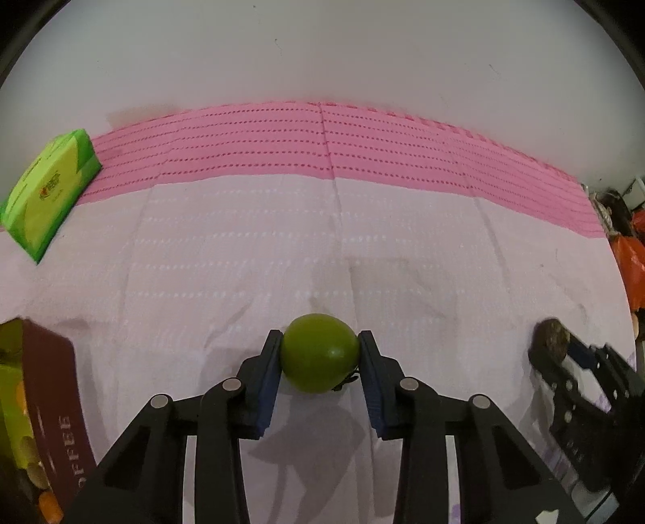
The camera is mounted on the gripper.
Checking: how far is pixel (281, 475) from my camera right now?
around 9.6 centimeters
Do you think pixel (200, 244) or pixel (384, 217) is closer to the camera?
pixel (200, 244)
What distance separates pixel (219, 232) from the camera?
around 15.7 centimeters
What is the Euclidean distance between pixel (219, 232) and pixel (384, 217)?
around 11.9 centimeters
